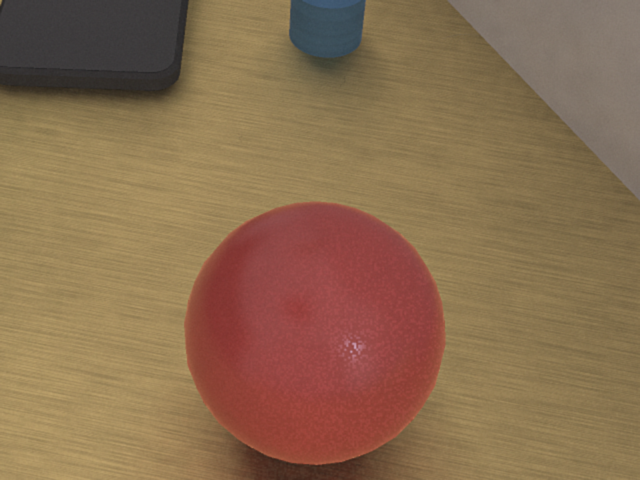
The estimated depth of the ball at pixel (314,333) from the camera is 9 in.
The distance of point (346,31) from the ball at pixel (314,333) is about 7 in.
In camera coordinates, point (105,252) has a depth of 13 in.
The camera sees point (489,38) at a depth of 16 in.
In the depth comparison of point (318,254) and point (346,31), the closer one is point (318,254).
The estimated depth of point (305,53) from the camera is 16 in.
From the lens, point (563,32) is about 15 in away.
